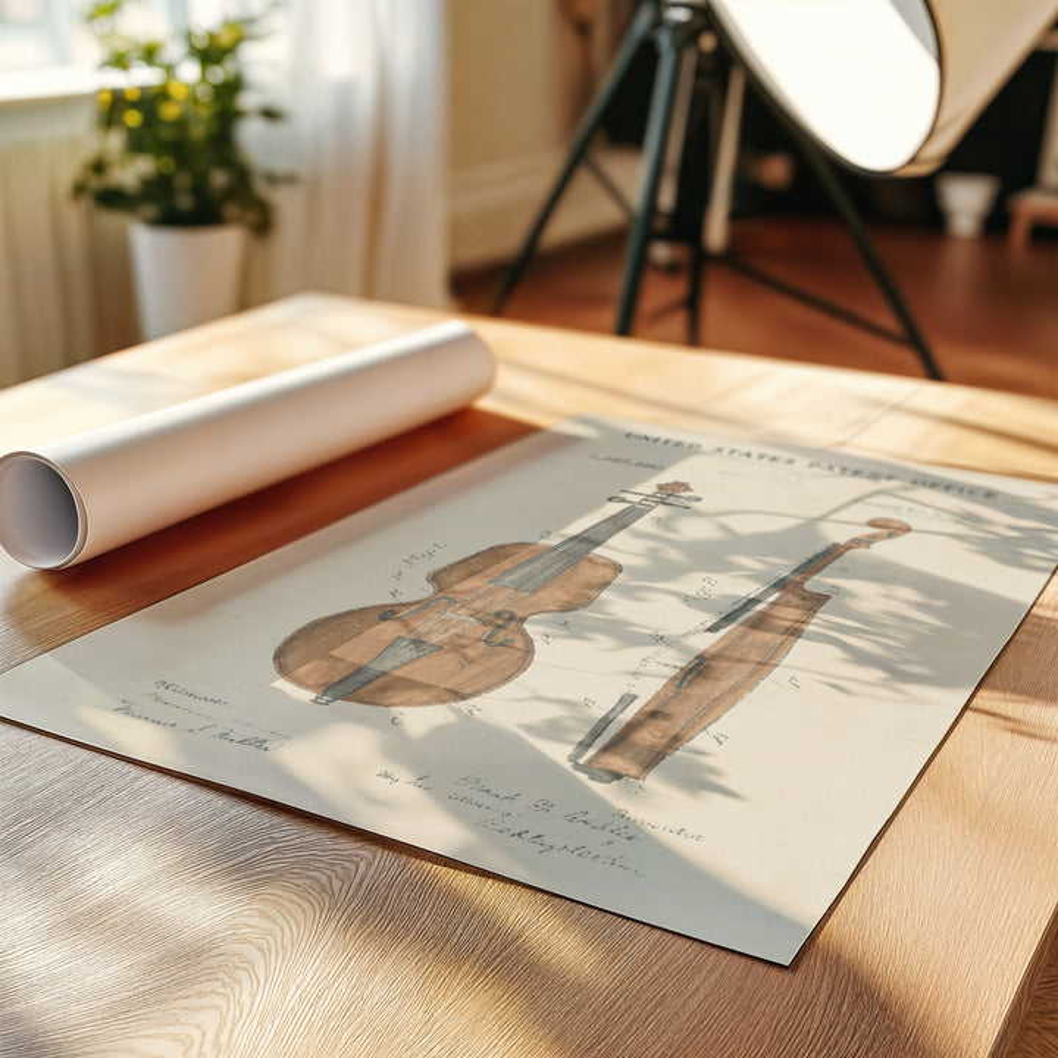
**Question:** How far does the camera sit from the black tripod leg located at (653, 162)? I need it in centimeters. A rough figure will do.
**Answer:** Around 397 cm.

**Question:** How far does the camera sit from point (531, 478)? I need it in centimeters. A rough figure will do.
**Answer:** Around 291 cm.

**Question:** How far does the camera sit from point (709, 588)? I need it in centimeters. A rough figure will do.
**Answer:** Around 261 cm.

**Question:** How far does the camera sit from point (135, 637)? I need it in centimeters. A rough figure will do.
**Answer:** Around 253 cm.

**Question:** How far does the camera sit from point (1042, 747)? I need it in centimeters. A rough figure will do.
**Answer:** Around 238 cm.

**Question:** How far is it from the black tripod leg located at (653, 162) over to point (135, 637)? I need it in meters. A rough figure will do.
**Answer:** 1.81 m

